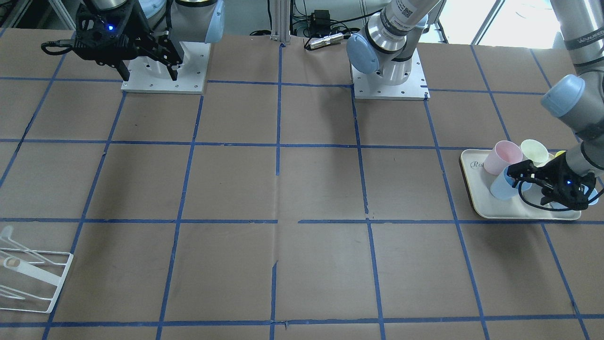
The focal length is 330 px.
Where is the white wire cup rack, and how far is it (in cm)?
(53, 266), 77.0 cm
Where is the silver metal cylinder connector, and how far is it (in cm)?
(335, 38), 119.4 cm
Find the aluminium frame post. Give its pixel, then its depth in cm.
(280, 9), 108.5 cm
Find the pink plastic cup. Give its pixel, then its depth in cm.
(504, 153), 93.4 cm
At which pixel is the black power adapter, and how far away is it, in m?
(322, 17), 2.273 m
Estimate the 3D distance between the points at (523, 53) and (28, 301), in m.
1.67
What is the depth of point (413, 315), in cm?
75.3
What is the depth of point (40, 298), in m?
0.73
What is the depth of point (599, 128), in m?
0.60
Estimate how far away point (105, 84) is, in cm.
105.5
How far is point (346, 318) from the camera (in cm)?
74.5
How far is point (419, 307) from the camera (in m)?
0.77
